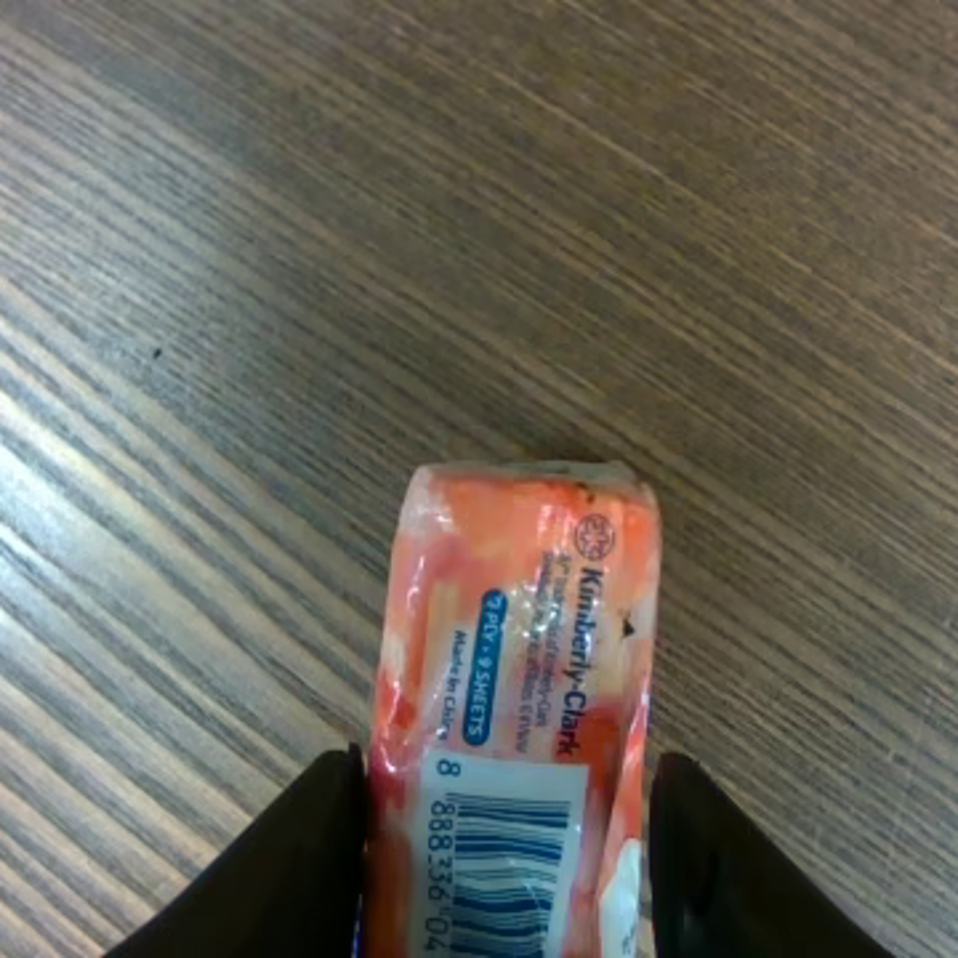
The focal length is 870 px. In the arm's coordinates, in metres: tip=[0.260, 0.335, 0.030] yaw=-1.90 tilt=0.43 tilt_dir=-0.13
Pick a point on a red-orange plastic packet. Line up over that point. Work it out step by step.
Red-orange plastic packet: at (509, 709)
Spot straight below the gripper: (503, 794)
Offset right in the image ≈ 0.002 m
Offset up in the image ≈ 0.012 m
Image right, in the arm's axes = (cos(yaw), sin(yaw)) = (cos(-1.90), sin(-1.90)) = (-0.323, -0.946)
Image up, in the arm's axes = (-sin(yaw), cos(yaw)) = (0.946, -0.323)
Move = offset right × image right + offset up × image up = 0.002 × (-0.323, -0.946) + 0.012 × (0.946, -0.323) = (0.011, -0.006) m
New position = tip + move = (0.260, 0.335) + (0.011, -0.006) = (0.271, 0.329) m
Distance to move = √(0.011² + (-0.006)²) = 0.013 m
Lined up already (within 0.02 m)? 0.013 < 0.02, so yes
